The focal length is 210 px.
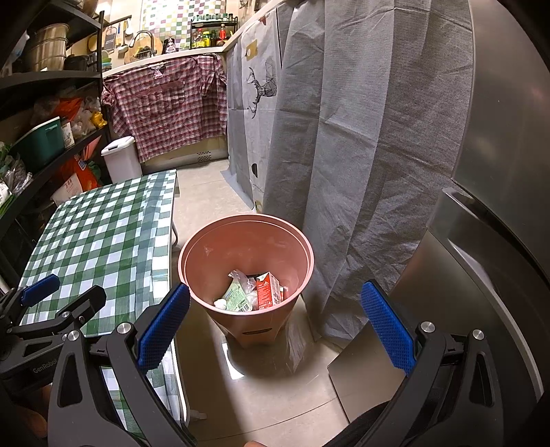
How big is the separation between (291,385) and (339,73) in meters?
0.66

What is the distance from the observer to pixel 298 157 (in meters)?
0.44

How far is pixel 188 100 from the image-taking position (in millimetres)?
1077

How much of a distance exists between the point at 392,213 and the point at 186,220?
88.8 cm

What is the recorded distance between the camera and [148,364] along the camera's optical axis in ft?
0.18

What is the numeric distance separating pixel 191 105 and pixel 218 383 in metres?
1.40

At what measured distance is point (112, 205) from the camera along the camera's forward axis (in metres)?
0.45

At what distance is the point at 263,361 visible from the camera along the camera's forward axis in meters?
0.46

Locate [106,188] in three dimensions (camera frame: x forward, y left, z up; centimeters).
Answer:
(52.6, 55.6, 12.1)

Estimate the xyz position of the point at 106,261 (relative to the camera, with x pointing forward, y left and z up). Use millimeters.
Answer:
(300, 318, -67)

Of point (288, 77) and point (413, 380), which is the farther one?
point (288, 77)

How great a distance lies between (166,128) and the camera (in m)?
1.12

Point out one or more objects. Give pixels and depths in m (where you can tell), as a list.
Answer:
- green-and-white wrapper [235,297]: 0.475 m
- steel appliance [481,240]
- pink bin [206,237]: 0.443 m
- red carton [268,290]: 0.468 m

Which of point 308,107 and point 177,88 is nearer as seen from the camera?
point 308,107

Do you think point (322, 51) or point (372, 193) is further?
point (322, 51)

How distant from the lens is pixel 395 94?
0.592 feet

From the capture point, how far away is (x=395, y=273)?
0.27 meters

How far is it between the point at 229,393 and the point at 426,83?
0.68 m
